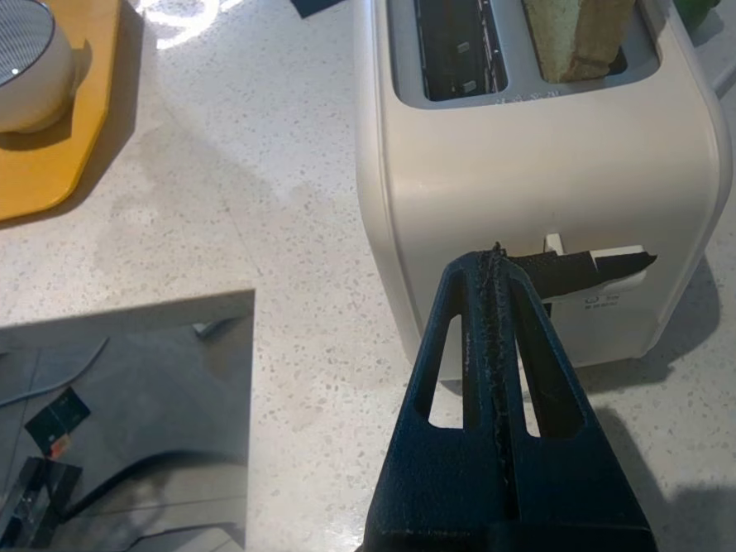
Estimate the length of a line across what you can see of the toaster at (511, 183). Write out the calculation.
True span: about 12.1 cm
Edge pixels: (357, 183), (731, 183)
Span in the image = 731 - 357 = 374 px
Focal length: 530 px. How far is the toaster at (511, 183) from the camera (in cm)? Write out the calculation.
Distance from the camera = focal length * true span / span in the image = 530 * 12.1 / 374 = 17.1 cm
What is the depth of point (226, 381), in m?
1.268
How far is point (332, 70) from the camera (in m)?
0.436
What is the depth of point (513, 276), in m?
0.117
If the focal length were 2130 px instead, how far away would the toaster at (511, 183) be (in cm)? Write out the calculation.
Distance from the camera = focal length * true span / span in the image = 2130 * 12.1 / 374 = 68.9 cm
